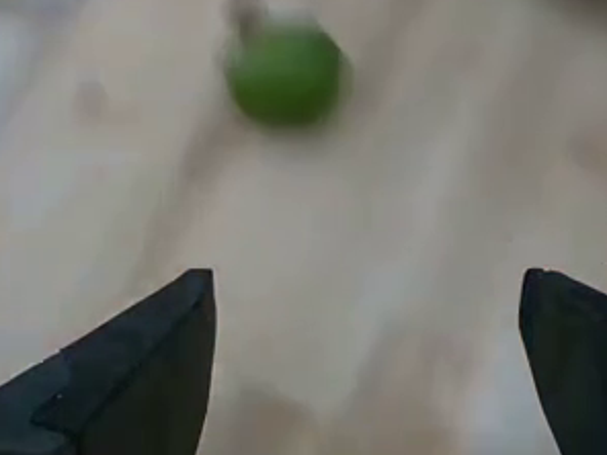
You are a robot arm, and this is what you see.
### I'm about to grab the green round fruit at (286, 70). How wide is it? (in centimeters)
about 5.0 centimeters

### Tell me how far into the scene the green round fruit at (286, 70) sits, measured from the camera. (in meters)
about 0.272 meters

